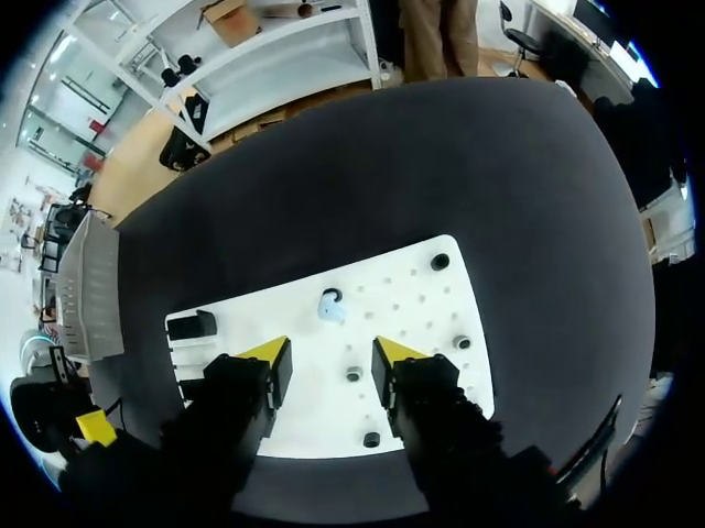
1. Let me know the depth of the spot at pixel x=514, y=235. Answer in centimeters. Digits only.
15.6
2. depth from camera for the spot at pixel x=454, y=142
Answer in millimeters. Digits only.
185
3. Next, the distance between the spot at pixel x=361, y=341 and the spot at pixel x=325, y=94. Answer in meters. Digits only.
1.485
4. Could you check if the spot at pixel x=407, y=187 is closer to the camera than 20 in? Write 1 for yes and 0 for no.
1
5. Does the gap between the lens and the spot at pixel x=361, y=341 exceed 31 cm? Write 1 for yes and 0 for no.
0
